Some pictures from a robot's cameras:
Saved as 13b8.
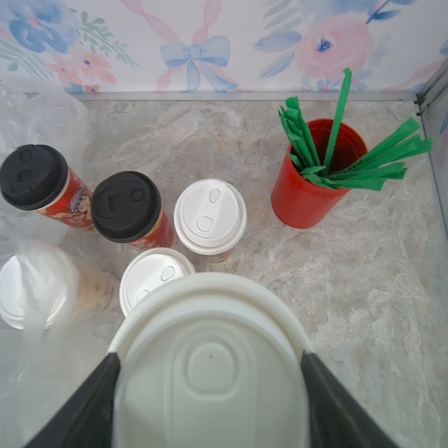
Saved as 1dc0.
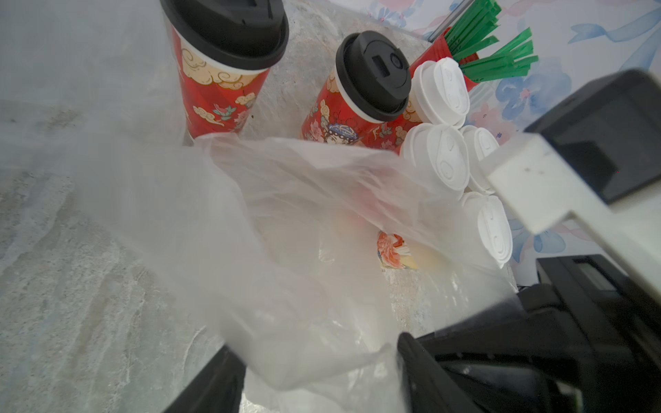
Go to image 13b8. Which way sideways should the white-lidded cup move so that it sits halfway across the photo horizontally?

Right

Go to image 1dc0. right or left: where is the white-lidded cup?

Right

